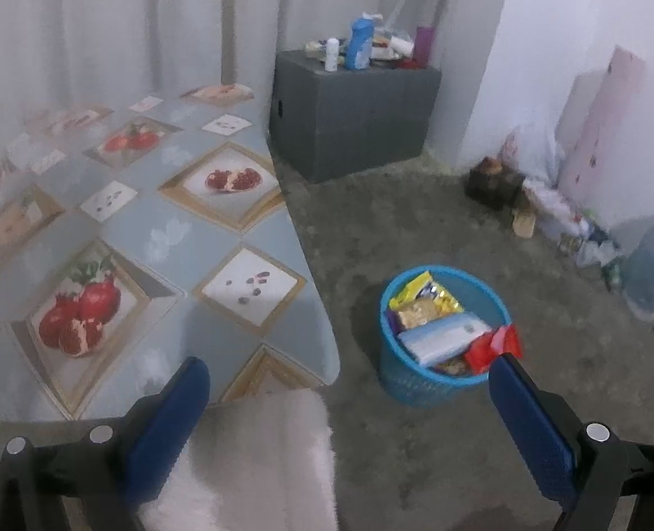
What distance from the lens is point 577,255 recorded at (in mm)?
1095

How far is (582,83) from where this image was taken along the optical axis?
3.678 ft

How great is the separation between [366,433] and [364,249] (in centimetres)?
51.5

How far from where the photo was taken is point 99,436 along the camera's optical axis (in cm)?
5.9

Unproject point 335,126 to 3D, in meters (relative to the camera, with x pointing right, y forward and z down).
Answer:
(0.023, 1.041, -0.442)

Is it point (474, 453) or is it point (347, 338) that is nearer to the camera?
point (474, 453)

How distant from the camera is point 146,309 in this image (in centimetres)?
22.6

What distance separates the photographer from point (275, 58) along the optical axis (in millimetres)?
1032

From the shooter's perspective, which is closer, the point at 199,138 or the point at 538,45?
the point at 199,138

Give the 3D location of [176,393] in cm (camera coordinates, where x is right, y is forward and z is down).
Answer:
(-4.2, 8.4, 3.5)

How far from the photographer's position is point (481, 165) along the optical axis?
128.3 centimetres

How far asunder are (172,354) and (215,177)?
203mm

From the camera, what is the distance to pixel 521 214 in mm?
1192

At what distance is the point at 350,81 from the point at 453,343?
32.11 inches

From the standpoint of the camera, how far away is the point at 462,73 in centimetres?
115.7

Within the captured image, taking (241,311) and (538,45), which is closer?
(241,311)

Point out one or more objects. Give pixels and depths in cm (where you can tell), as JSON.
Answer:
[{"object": "yellow snack bag", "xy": [424, 298], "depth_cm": 59.8}, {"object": "blue mesh bin", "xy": [413, 377]}, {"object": "fluffy white rug", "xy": [252, 504], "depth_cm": 16.7}, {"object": "white-blue pack", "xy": [441, 338], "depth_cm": 51.7}, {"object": "grey cabinet", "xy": [354, 121], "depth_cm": 106.0}, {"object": "red wrapper", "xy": [492, 346], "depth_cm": 50.3}]

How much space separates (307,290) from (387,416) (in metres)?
0.501
